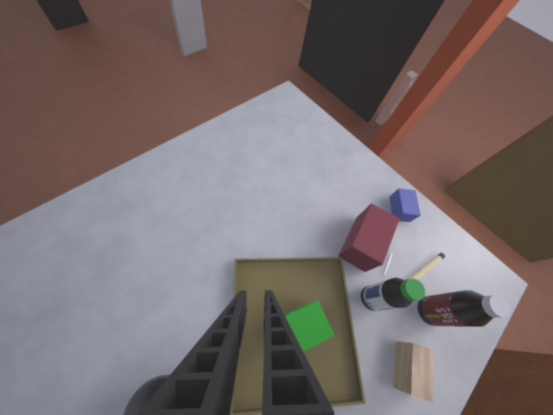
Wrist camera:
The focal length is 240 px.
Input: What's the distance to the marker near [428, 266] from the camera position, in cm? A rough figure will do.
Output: 50
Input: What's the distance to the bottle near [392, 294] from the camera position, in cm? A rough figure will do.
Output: 37
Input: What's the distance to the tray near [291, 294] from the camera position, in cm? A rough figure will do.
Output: 45
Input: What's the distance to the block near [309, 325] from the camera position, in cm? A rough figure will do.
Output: 36
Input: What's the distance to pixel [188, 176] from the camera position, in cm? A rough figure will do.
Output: 54
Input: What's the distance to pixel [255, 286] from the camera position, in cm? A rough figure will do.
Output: 45
